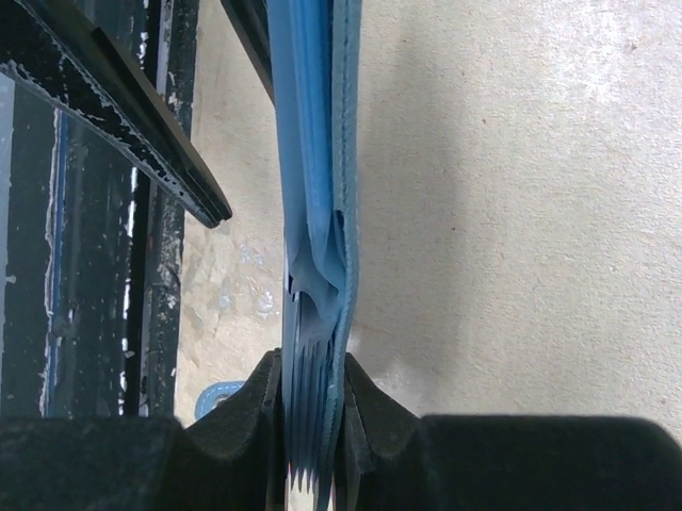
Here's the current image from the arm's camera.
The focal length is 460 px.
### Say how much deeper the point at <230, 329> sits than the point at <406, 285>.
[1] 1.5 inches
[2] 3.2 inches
1

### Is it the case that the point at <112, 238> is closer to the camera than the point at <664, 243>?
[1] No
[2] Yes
1

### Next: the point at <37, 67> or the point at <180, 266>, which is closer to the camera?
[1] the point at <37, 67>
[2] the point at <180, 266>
1

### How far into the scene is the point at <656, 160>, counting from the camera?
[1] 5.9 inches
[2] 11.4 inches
1

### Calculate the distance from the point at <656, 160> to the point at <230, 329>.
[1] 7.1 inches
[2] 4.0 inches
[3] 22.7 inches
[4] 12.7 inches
1

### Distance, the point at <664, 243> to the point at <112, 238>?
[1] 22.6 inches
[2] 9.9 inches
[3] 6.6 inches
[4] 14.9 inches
2

